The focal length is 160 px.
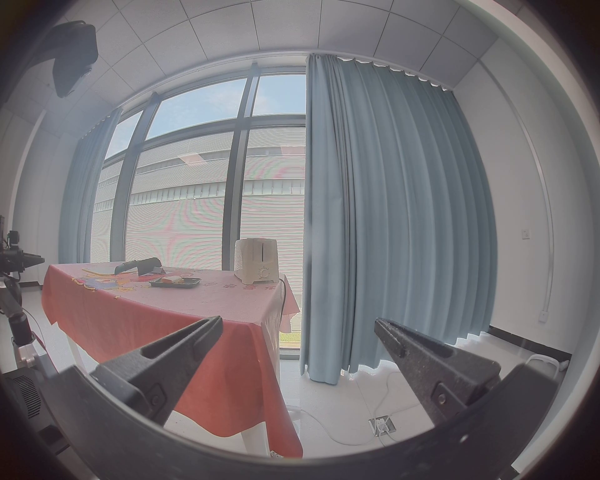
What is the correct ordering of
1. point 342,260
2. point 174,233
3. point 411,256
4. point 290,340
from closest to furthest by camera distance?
point 342,260, point 411,256, point 290,340, point 174,233

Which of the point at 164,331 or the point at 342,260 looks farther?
the point at 342,260

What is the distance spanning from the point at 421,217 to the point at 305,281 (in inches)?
36.71

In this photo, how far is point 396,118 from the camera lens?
1034 mm

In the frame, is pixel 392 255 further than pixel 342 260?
Yes

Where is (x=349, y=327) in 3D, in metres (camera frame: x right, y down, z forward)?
(0.317, 0.567, 0.958)

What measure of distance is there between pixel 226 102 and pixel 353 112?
1271 millimetres

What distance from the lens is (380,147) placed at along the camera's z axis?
101.2 cm

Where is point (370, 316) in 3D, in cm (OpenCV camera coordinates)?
(46.3, 49.7, 96.4)

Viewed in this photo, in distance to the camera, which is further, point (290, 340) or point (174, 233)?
point (174, 233)

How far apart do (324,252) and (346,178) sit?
50.2 cm

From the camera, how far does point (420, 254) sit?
3.256ft

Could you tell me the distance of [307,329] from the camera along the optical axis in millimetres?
942

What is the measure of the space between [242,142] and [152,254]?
1331 mm

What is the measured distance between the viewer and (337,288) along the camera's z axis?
0.899 metres

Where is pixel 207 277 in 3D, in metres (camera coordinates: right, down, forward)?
(-0.378, 0.152, 0.607)

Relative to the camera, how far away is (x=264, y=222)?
46.62 inches

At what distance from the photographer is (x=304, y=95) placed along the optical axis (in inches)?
48.20

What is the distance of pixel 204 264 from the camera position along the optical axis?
3.966 ft

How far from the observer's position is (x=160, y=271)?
581 mm

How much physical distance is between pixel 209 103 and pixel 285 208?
4.968 feet

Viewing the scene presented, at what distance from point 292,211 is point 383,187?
659 mm

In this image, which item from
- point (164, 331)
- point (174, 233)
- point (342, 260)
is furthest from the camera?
point (174, 233)
